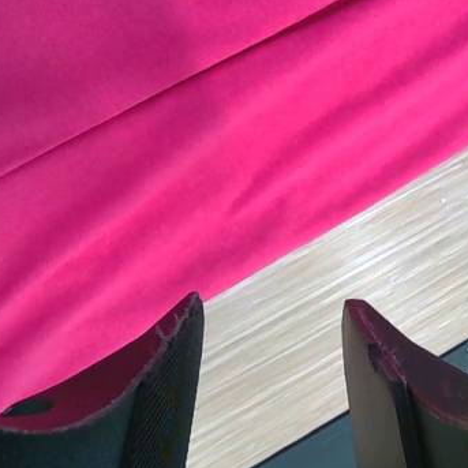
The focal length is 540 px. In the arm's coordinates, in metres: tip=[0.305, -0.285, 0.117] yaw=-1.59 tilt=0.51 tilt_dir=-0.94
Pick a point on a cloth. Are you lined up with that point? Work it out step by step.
Cloth: at (120, 104)
Going straight down, the gripper lands at: (184, 164)
Gap right in the picture ≈ -0.021 m
Gap up in the picture ≈ 0.029 m
Picture right, in the arm's axes = (cos(yaw), sin(yaw)) = (cos(-1.59), sin(-1.59)) = (-0.019, -1.000)
Picture up, in the arm's axes = (-sin(yaw), cos(yaw)) = (1.000, -0.019)
Move = gap right × picture right + gap up × picture up = -0.021 × (-0.019, -1.000) + 0.029 × (1.000, -0.019) = (0.029, 0.020) m
Target = tip + move = (0.305, -0.285) + (0.029, 0.020) = (0.334, -0.265) m
Distance to move = √(0.029² + 0.020²) = 0.035 m
Lined up (within 0.02 m)? 0.035 ≥ 0.02, so no
